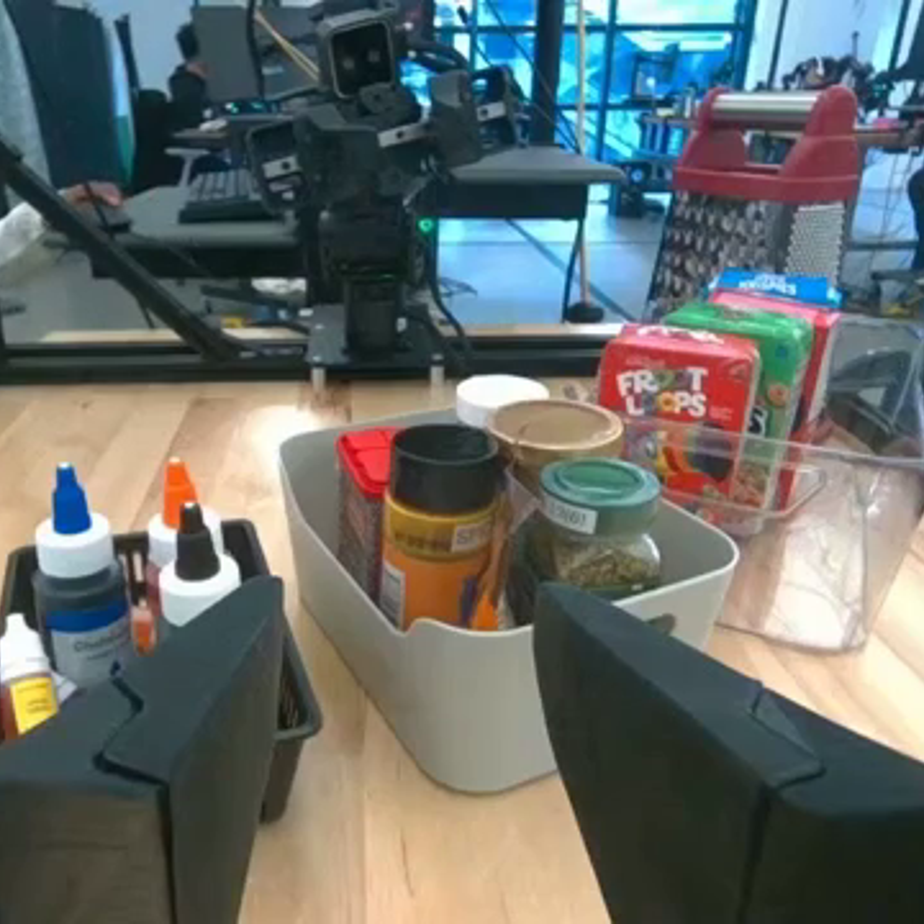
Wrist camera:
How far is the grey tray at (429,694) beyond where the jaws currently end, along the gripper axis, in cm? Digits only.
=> 16.2
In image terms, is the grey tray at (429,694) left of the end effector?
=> No
